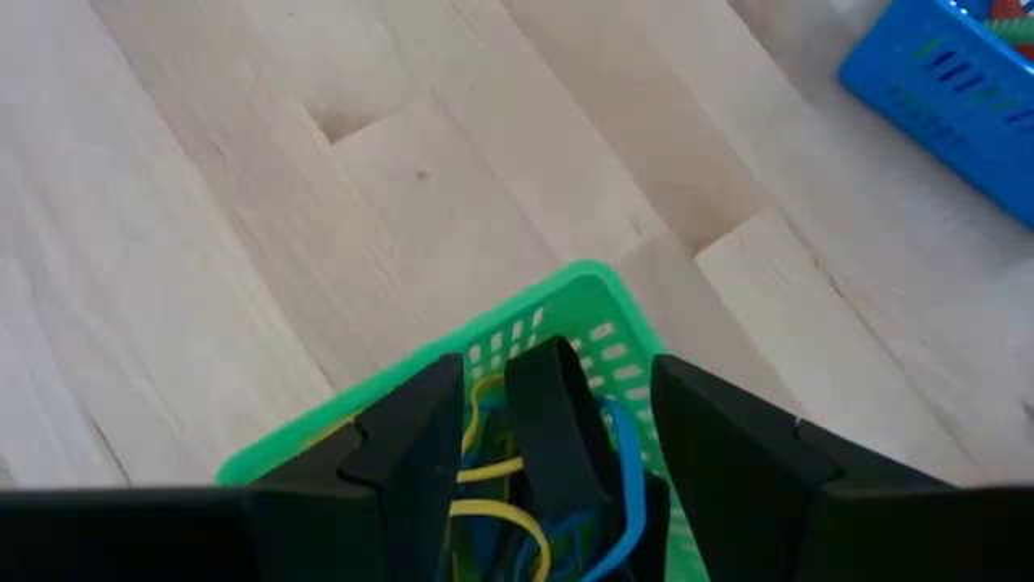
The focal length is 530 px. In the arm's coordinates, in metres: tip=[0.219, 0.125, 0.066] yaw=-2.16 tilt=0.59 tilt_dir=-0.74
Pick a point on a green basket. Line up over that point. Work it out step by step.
Green basket: pixel (579, 306)
Spot straight below the gripper: (535, 385)
Offset right in the picture ≈ 0.012 m
Offset up in the picture ≈ 0.023 m
Picture right, in the arm's axes = (cos(yaw), sin(yaw)) = (cos(-2.16), sin(-2.16)) = (-0.556, -0.831)
Picture up, in the arm's axes = (-sin(yaw), cos(yaw)) = (0.831, -0.556)
Move = offset right × picture right + offset up × picture up = 0.012 × (-0.556, -0.831) + 0.023 × (0.831, -0.556) = (0.012, -0.023) m
Goal = tip + move = (0.219, 0.125) + (0.012, -0.023) = (0.231, 0.102) m
Distance to move = √(0.012² + (-0.023)²) = 0.026 m
Already lined up (within 0.02 m)? 0.026 ≥ 0.02, so no
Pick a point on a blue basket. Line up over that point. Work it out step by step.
Blue basket: pixel (934, 73)
Spot straight below the gripper: (535, 385)
Offset right in the picture ≈ 0.161 m
Offset up in the picture ≈ 0.123 m
Picture right, in the arm's axes = (cos(yaw), sin(yaw)) = (cos(-2.16), sin(-2.16)) = (-0.556, -0.831)
Picture up, in the arm's axes = (-sin(yaw), cos(yaw)) = (0.831, -0.556)
Move = offset right × picture right + offset up × picture up = 0.161 × (-0.556, -0.831) + 0.123 × (0.831, -0.556) = (0.013, -0.202) m
Goal = tip + move = (0.219, 0.125) + (0.013, -0.202) = (0.232, -0.077) m
Distance to move = √(0.013² + (-0.202)²) = 0.202 m
Already lined up (within 0.02 m)? 0.202 ≥ 0.02, so no
